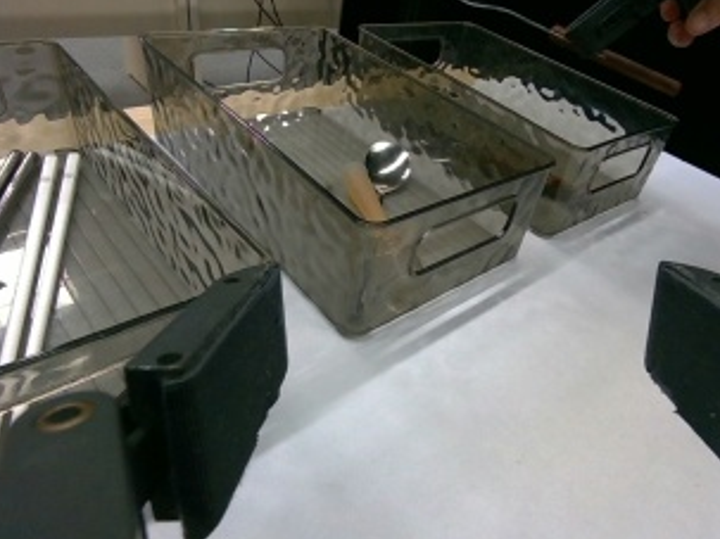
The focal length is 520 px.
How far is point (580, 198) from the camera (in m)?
0.39
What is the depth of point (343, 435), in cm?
22.9
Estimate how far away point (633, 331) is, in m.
0.33
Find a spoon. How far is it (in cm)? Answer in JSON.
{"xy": [388, 157], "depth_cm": 37.8}
